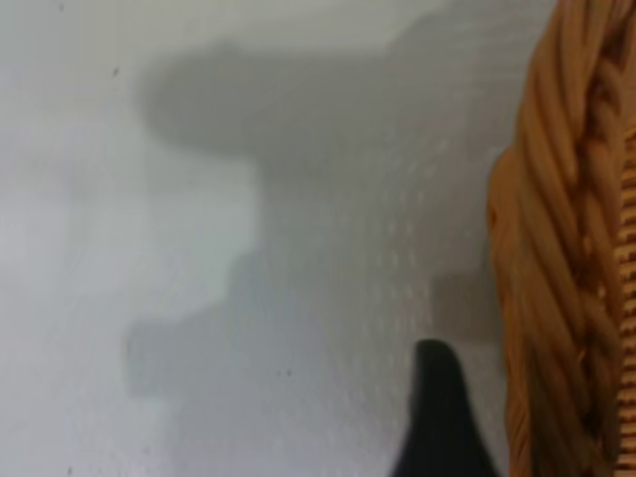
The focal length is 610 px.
Q: Quick check: how far is the surface at <397, 441> from the surface at <369, 61>? (in inches) No need to be exact.
A: The surface at <369, 61> lies at a distance from the surface at <397, 441> of about 5 in.
Q: How far away does the surface at <388, 435> sit from the point where this was shot? (in inches) No need to be exact.
A: From where the picture was taken, the surface at <388, 435> is about 8 in away.
Q: From the camera, how far is the surface at <369, 61>? (in inches) No need to be exact.
A: In camera coordinates, the surface at <369, 61> has a depth of 7 in.
